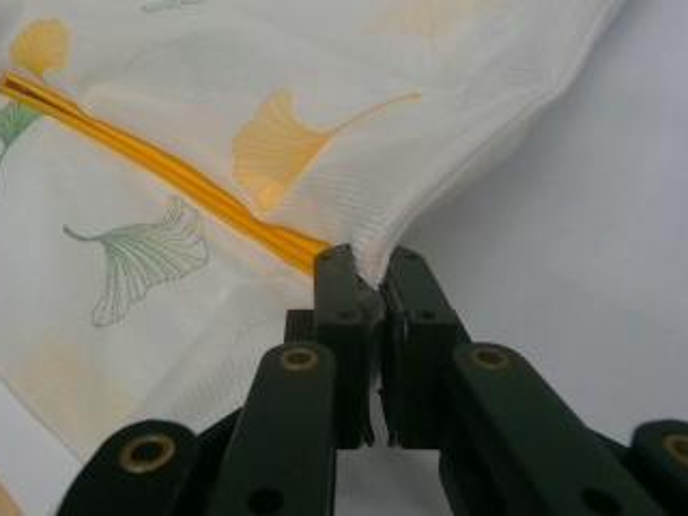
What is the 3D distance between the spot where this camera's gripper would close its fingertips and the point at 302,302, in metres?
0.023

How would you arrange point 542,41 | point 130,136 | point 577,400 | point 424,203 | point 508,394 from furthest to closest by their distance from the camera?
point 130,136, point 542,41, point 577,400, point 424,203, point 508,394

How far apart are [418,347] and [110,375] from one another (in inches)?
4.35

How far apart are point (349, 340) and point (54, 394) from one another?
13.6cm

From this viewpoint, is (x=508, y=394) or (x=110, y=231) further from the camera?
(x=110, y=231)

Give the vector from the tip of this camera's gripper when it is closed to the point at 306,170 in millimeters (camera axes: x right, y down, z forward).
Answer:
(-15, -30, 16)

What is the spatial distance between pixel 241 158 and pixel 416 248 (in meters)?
0.067

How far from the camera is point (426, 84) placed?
0.530 ft

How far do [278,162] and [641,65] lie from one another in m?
0.129

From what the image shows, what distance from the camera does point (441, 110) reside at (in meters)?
0.137

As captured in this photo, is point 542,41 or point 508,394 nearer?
point 508,394

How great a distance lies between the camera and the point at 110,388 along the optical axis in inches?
5.56

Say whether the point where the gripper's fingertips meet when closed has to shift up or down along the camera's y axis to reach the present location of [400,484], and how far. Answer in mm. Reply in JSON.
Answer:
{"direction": "down", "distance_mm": 47}

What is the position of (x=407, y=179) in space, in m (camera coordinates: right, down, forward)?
(0.014, -0.018, 0.105)

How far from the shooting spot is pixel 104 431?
142mm

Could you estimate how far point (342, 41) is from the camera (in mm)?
182

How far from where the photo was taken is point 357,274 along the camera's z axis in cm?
9.8

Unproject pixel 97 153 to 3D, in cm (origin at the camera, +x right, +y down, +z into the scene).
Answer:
(-10.5, -4.5, 19.4)

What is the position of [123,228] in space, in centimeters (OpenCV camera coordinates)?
(-8.3, -1.1, 17.2)

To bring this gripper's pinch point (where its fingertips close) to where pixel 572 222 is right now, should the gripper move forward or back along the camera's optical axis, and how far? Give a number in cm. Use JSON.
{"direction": "forward", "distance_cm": 3.4}

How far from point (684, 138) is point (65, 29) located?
0.266 meters

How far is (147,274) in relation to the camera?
0.525 ft

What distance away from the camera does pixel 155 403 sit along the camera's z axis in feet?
0.409

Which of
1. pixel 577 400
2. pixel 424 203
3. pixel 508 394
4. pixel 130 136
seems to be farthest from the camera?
pixel 130 136

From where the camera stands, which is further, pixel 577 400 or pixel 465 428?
pixel 577 400

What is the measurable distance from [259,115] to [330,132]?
3.3cm

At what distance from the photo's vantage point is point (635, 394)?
12.4cm
